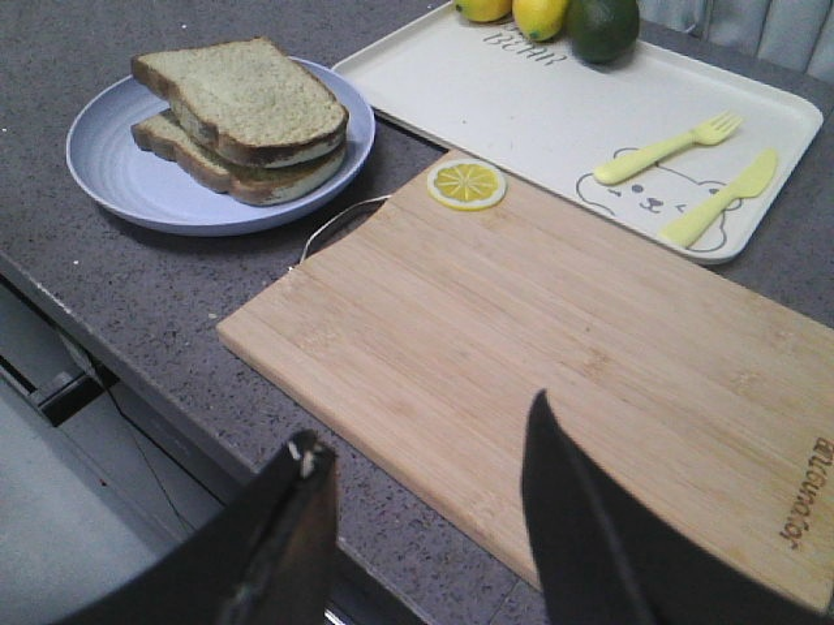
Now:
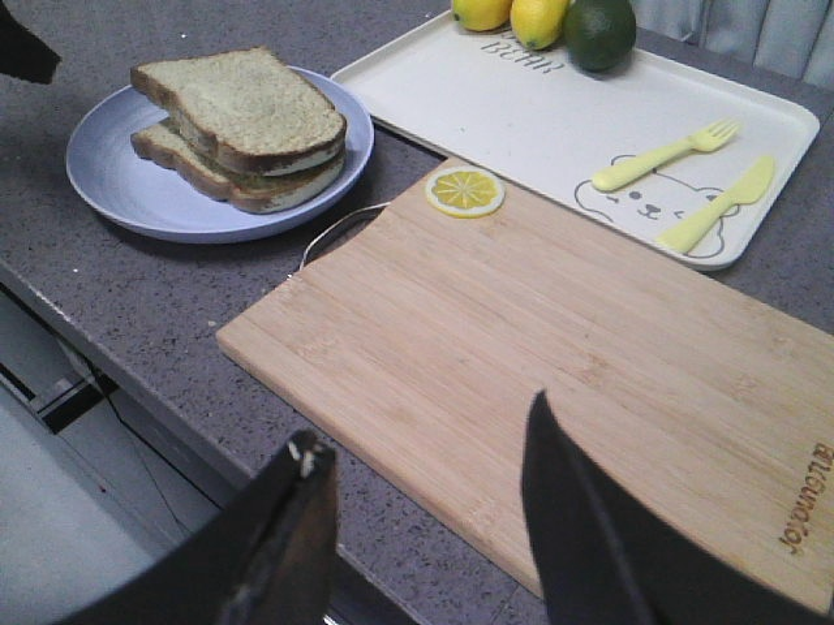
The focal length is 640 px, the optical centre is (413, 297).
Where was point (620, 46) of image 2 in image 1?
[623, 38]
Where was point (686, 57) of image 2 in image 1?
[689, 50]
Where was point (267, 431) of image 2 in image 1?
[268, 424]
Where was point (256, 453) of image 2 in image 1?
[257, 446]
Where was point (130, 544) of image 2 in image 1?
[131, 538]
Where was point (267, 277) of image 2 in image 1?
[268, 270]
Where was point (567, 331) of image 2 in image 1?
[568, 325]
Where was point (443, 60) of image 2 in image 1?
[445, 52]
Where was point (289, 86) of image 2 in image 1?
[291, 77]
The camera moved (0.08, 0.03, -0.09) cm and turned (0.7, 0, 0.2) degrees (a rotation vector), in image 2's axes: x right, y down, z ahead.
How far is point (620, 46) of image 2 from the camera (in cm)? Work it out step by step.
In image 1: (623, 38)
Lens distortion: small
With the camera's turn undone = (623, 38) rotated by (-0.7, 0, -0.2) degrees = (621, 46)
Disparity in x = 621 - 620 = 1 px, too small to triangulate
Depth by eye ≈ 59.7 cm
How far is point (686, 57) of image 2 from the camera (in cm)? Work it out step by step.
In image 1: (689, 50)
Lens distortion: small
With the camera's turn undone = (689, 50) rotated by (-0.7, 0, -0.2) degrees = (687, 58)
Disparity in x = 687 - 686 = 1 px, too small to triangulate
Depth by eye ≈ 67.0 cm
